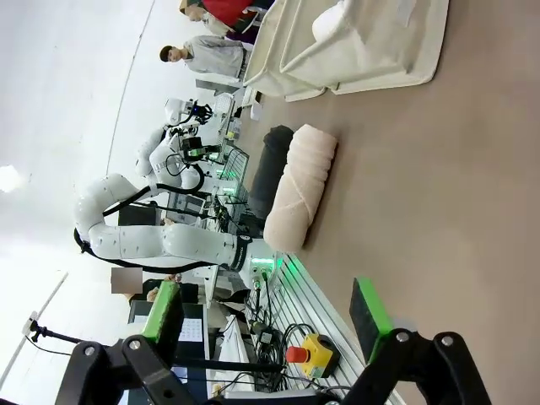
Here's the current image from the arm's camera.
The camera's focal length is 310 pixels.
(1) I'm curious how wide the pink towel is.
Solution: About 7.8 centimeters across.
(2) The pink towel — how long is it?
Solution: About 21.7 centimeters.
